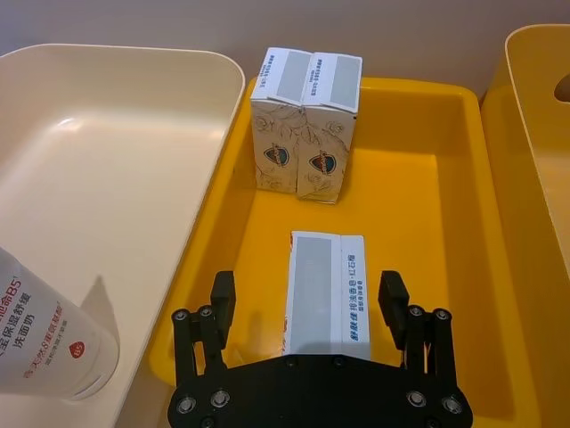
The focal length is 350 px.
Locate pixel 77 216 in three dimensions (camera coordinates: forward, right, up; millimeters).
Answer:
(311, -188, -2)

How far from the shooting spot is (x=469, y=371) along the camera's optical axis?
7.88 inches

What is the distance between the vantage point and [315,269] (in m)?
0.156

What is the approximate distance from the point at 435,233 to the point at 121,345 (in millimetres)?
252

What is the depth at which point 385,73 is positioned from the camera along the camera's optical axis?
0.959ft

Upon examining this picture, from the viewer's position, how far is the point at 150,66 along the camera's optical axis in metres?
0.325

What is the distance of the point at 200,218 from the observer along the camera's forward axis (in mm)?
213

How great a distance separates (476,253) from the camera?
21.2cm

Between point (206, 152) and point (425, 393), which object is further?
point (206, 152)

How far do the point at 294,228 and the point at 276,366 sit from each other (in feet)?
0.569

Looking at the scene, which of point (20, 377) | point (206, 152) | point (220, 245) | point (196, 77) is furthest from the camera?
point (206, 152)

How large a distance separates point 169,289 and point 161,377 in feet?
0.139

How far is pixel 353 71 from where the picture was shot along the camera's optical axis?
0.237 metres

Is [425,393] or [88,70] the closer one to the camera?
[425,393]

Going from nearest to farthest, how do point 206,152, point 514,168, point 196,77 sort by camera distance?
point 514,168 → point 196,77 → point 206,152

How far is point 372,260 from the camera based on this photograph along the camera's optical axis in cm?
27.2

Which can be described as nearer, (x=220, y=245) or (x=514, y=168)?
(x=514, y=168)

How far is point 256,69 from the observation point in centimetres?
31.3

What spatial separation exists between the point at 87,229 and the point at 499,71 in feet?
1.126

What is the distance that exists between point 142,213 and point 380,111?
225 mm

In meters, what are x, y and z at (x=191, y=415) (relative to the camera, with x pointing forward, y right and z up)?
(0.105, -0.029, -0.061)

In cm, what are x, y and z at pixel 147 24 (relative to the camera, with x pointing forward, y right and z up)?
(29.7, -11.9, 16.2)

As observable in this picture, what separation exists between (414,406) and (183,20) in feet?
1.023
